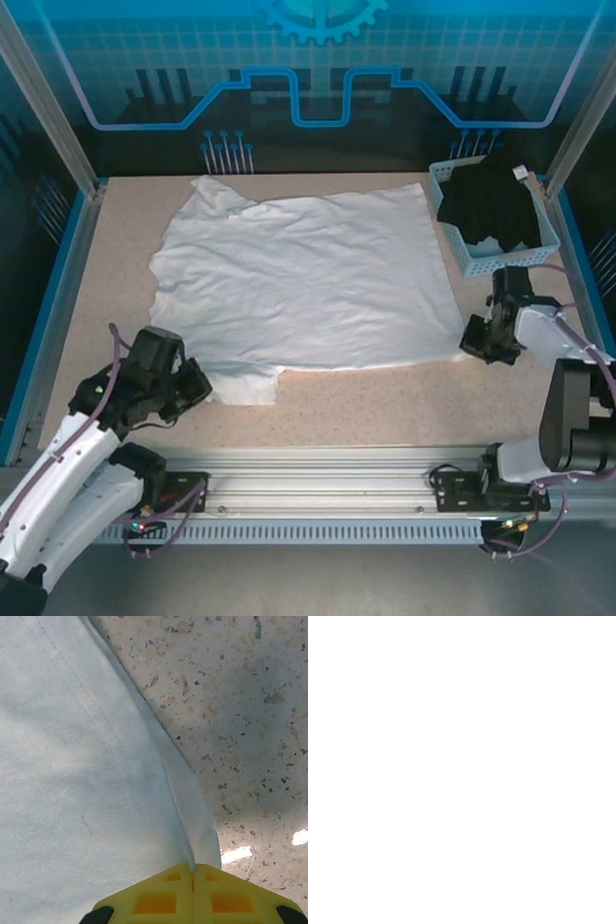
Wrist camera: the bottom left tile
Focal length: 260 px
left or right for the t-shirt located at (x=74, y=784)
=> left
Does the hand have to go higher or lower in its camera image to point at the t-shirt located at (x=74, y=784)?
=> up
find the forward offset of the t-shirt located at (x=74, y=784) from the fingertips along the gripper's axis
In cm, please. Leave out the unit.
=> 3.8
